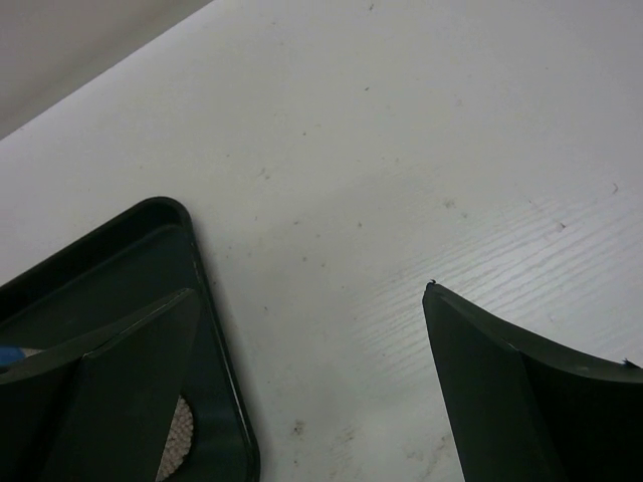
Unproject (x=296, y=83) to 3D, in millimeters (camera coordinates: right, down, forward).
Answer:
(-23, -139, 341)

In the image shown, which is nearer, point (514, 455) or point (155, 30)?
point (514, 455)

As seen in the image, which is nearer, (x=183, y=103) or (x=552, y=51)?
(x=552, y=51)

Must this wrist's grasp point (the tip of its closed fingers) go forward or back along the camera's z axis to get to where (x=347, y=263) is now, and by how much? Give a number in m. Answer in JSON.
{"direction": "forward", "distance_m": 0.119}

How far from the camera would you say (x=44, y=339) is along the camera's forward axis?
1.081 ft

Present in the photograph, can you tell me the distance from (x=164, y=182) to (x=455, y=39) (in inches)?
10.61

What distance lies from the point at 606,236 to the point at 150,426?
246mm

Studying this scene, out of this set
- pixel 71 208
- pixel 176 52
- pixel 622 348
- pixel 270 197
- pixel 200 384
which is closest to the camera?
pixel 622 348

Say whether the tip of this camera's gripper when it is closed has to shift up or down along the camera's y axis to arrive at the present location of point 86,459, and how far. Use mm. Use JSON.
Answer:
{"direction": "down", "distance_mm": 25}

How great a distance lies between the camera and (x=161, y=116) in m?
0.382

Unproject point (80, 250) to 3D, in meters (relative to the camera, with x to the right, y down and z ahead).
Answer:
(-0.202, 0.005, 0.326)

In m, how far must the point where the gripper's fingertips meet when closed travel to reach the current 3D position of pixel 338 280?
0.118

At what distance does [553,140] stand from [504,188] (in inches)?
1.78

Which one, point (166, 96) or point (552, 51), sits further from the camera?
point (166, 96)

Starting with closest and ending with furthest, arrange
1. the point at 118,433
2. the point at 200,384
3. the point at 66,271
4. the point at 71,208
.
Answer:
the point at 118,433 < the point at 200,384 < the point at 66,271 < the point at 71,208

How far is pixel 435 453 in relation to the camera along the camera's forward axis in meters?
0.214

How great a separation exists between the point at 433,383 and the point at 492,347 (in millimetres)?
153

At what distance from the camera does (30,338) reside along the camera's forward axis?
0.335 metres

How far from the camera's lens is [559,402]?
62 mm

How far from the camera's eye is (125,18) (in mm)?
420

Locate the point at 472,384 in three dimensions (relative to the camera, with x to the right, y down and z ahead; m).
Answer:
(0.038, 0.036, 0.100)

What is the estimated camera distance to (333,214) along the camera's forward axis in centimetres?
28.5

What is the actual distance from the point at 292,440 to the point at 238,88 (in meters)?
0.296

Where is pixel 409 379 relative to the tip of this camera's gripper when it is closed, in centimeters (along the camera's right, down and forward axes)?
(5.5, 6.0, 8.2)

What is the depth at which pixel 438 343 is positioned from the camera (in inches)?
5.10

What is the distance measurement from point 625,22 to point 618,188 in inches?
5.01

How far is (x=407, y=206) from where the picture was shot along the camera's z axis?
270 millimetres
